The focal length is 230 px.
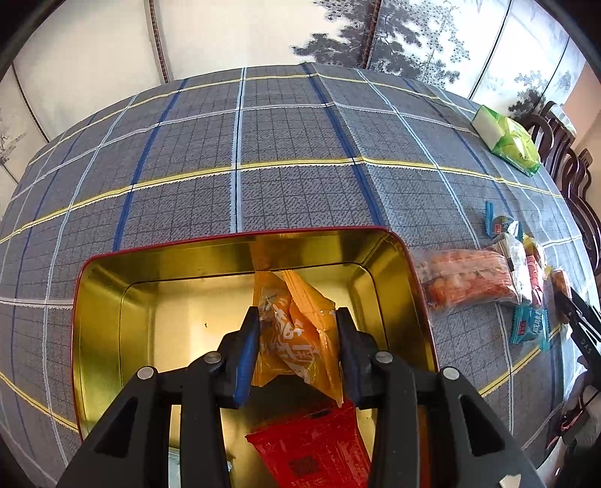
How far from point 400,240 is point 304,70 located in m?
0.362

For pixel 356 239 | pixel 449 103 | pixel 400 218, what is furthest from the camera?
pixel 449 103

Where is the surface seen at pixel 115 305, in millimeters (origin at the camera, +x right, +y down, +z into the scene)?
(-121, 33, 114)

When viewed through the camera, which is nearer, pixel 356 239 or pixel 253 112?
pixel 356 239

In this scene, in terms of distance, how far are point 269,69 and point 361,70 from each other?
0.579 feet

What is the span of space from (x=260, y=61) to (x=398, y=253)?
0.565 metres

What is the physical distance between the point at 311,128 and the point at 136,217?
188mm

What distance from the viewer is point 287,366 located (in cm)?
10.1

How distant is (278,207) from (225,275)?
0.209 feet

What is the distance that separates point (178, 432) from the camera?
0.098 meters

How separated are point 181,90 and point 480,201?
442 millimetres

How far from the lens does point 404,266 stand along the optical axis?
102 millimetres

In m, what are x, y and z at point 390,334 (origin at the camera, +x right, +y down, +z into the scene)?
(0.053, 0.046, 0.122)

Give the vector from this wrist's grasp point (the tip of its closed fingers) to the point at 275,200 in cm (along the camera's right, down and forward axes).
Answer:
(-1.8, -7.6, 4.0)

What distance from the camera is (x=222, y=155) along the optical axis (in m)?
0.191

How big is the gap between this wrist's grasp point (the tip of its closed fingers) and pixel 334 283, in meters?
0.031

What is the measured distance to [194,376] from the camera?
6.3cm

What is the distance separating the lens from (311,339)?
0.089 meters

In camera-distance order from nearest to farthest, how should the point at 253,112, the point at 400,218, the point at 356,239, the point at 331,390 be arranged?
the point at 331,390 → the point at 356,239 → the point at 400,218 → the point at 253,112

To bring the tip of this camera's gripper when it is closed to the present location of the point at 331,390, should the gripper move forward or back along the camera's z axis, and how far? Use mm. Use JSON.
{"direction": "back", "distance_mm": 46}

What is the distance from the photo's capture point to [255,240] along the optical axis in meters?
0.104

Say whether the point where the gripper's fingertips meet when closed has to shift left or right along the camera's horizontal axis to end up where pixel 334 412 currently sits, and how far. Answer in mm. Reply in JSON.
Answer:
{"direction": "right", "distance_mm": 19}

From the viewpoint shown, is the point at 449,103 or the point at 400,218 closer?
the point at 400,218

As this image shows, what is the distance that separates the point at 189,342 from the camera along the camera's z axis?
12.3 centimetres

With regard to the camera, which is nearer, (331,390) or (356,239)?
(331,390)

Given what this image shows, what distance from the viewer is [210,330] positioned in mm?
127

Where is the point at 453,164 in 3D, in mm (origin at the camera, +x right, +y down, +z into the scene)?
(184, -109, 217)
